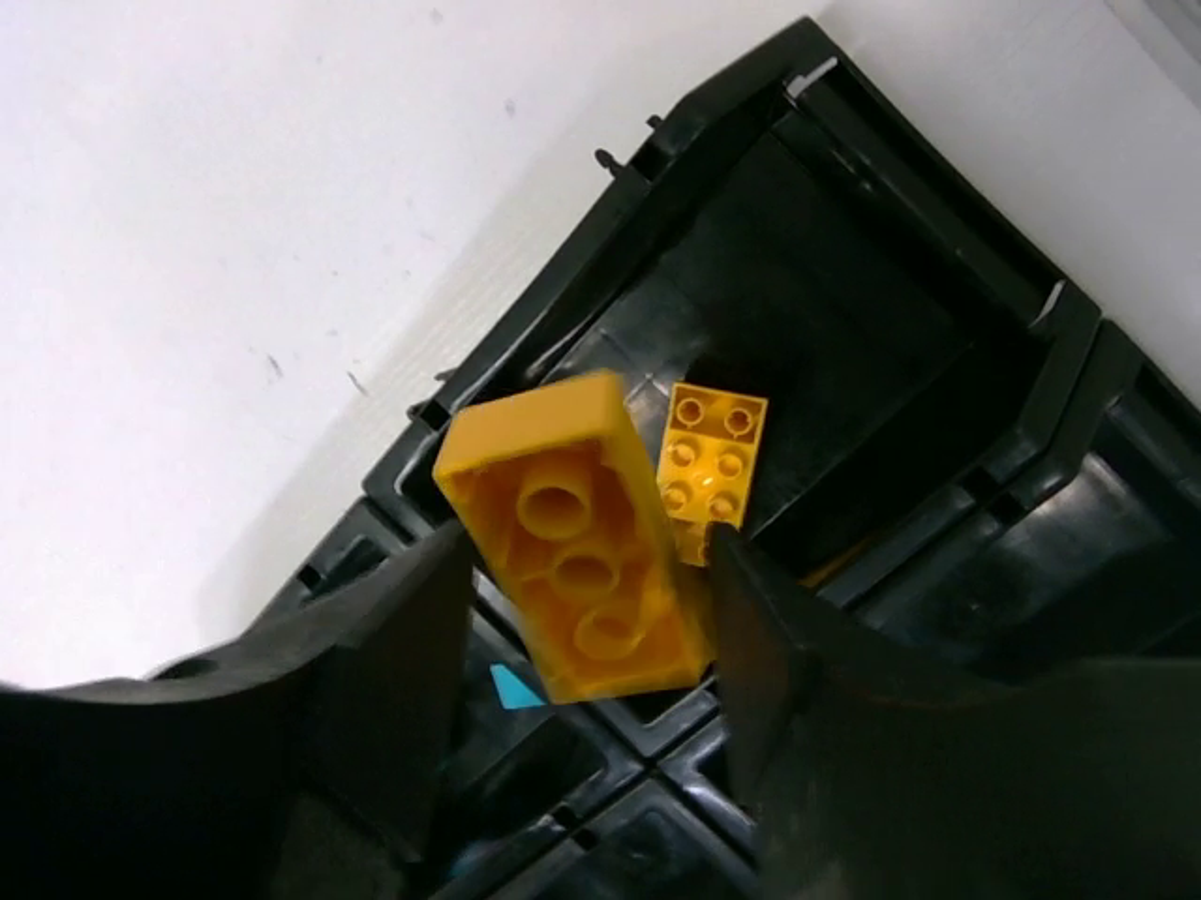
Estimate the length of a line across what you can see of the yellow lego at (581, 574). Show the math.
Actual size: about 6.6 cm
Opposite edges: (515, 396), (626, 693)
Size in the image = sqrt((626 - 515)^2 + (693 - 396)^2) = 317 px
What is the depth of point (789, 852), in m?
0.07
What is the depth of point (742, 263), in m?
0.25
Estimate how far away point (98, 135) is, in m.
0.29
